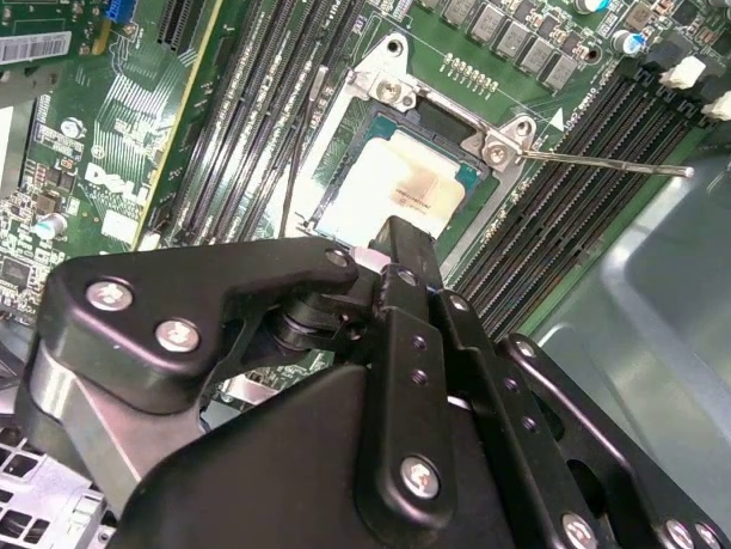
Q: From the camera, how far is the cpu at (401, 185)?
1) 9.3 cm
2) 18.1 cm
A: 2) 18.1 cm
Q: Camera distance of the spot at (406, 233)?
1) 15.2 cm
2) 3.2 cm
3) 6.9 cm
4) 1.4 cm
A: 1) 15.2 cm
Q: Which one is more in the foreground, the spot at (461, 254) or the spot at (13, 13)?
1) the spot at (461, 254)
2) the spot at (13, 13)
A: 2) the spot at (13, 13)
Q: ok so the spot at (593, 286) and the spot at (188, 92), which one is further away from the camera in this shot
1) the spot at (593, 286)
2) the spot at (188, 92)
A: 1) the spot at (593, 286)
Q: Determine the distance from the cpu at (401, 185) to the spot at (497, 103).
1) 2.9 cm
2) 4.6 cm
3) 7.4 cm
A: 2) 4.6 cm
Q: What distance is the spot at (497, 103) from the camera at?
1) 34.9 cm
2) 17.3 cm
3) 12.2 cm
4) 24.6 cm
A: 2) 17.3 cm
